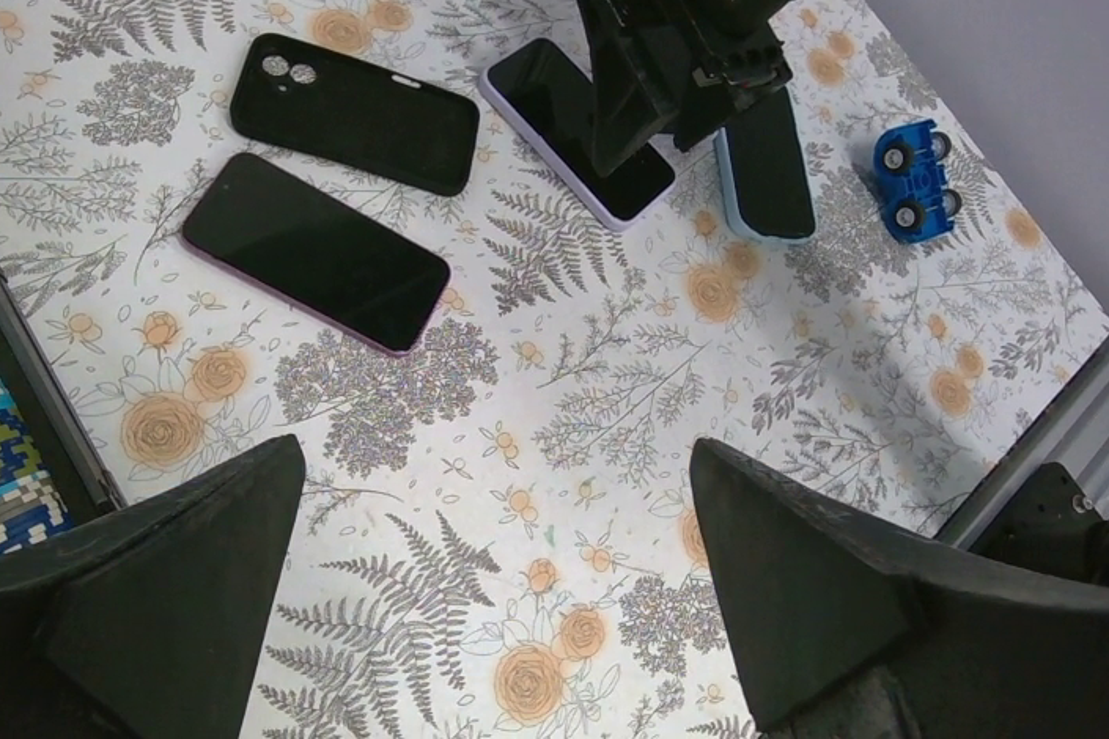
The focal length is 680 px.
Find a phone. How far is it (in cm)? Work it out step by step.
Position in the image: (271, 227)
Opposite edges: (206, 191), (430, 315)
Apparent size = sqrt((430 - 206)**2 + (315 - 191)**2) = 256 px
Physical size ~ 14.6 cm
Depth = focal length * physical size / apparent size = 680 * 14.6 / 256 = 38.8 cm
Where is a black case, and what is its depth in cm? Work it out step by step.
Position in the image: (368, 118)
Opposite edges: (240, 78), (473, 150)
Apparent size = sqrt((473 - 240)**2 + (150 - 78)**2) = 244 px
Physical size ~ 15.2 cm
Depth = focal length * physical size / apparent size = 680 * 15.2 / 244 = 42.4 cm
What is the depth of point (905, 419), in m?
0.508
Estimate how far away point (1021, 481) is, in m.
0.520
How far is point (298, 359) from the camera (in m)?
0.382
